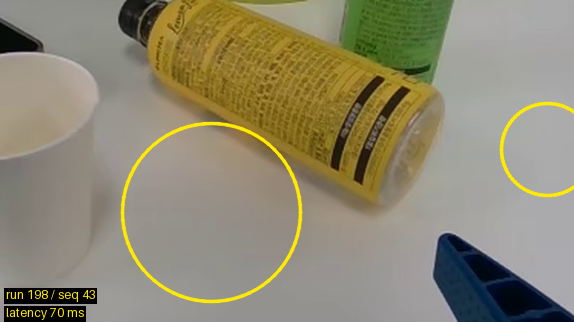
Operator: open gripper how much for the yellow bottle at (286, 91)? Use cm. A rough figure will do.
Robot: 6 cm
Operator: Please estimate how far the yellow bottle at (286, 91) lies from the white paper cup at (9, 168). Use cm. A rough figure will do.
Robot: 14 cm
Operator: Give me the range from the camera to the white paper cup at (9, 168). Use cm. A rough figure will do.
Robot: 21 cm
